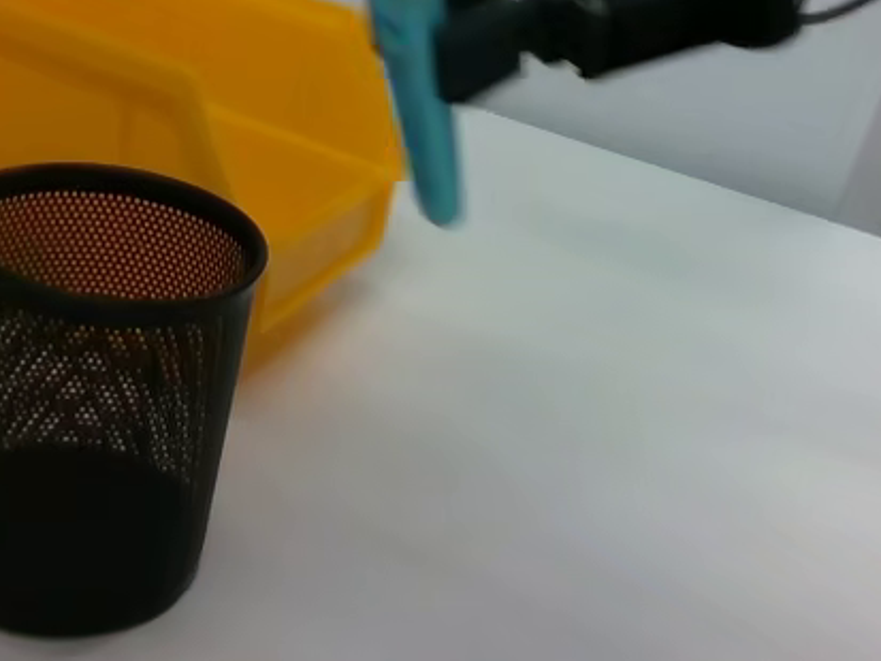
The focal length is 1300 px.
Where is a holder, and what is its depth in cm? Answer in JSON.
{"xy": [86, 408], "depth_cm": 32.4}
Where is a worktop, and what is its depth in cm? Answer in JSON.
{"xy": [696, 453], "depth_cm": 51.7}
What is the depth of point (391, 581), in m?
0.401
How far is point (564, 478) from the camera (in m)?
0.478
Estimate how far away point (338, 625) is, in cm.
37.7
